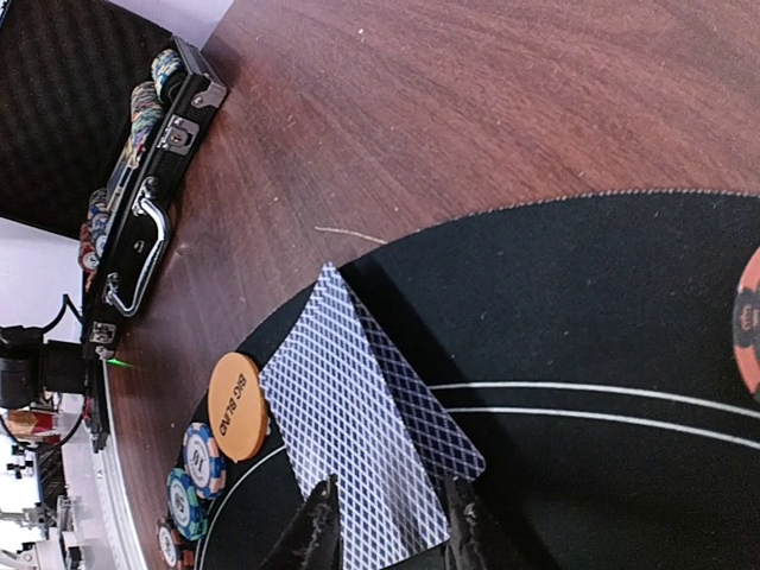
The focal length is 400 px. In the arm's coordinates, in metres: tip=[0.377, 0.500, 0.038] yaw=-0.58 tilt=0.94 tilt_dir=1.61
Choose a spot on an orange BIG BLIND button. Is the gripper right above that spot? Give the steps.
Orange BIG BLIND button: at (235, 398)
Where the gripper would land: (399, 496)
Offset right in the image ≈ -0.094 m
Offset up in the image ≈ 0.025 m
Image right, in the arm's axes = (cos(yaw), sin(yaw)) = (cos(-0.58), sin(-0.58)) = (0.836, -0.548)
Image up, in the arm's axes = (-sin(yaw), cos(yaw)) = (0.548, 0.836)
Move = offset right × image right + offset up × image up = -0.094 × (0.836, -0.548) + 0.025 × (0.548, 0.836) = (-0.065, 0.072) m
Goal = tip + move = (0.377, 0.500) + (-0.065, 0.072) = (0.312, 0.572) m
Length of the move = √((-0.065)² + 0.072²) = 0.097 m
Lined up (within 0.02 m)? 0.097 ≥ 0.02, so no
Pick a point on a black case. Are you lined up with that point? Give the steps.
Black case: at (140, 230)
Where the gripper would land: (399, 496)
Offset right in the image ≈ -0.248 m
Offset up in the image ≈ 0.152 m
Image right, in the arm's axes = (cos(yaw), sin(yaw)) = (cos(-0.58), sin(-0.58)) = (0.836, -0.548)
Image up, in the arm's axes = (-sin(yaw), cos(yaw)) = (0.548, 0.836)
Move = offset right × image right + offset up × image up = -0.248 × (0.836, -0.548) + 0.152 × (0.548, 0.836) = (-0.124, 0.263) m
Goal = tip + move = (0.377, 0.500) + (-0.124, 0.263) = (0.253, 0.763) m
Length of the move = √((-0.124)² + 0.263²) = 0.291 m
Lined up (within 0.02 m)? 0.291 ≥ 0.02, so no
